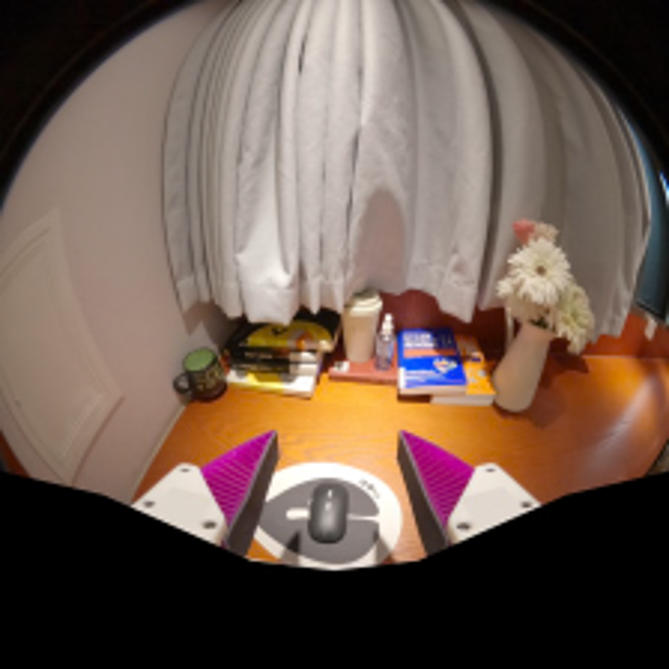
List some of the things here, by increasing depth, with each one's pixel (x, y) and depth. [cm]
white flower: [539, 273], 30.7 cm
black computer mouse: [330, 506], 32.3 cm
round mouse pad: [374, 521], 32.4 cm
white flower: [524, 312], 35.7 cm
white flower vase: [518, 374], 44.2 cm
dark green mug: [204, 374], 50.7 cm
orange book: [479, 383], 50.9 cm
white travel cup: [362, 315], 52.7 cm
clear spray bottle: [383, 338], 53.8 cm
blue book: [428, 359], 56.4 cm
black book: [261, 365], 58.6 cm
red book: [353, 371], 59.1 cm
black book: [240, 353], 60.0 cm
black book: [309, 333], 60.2 cm

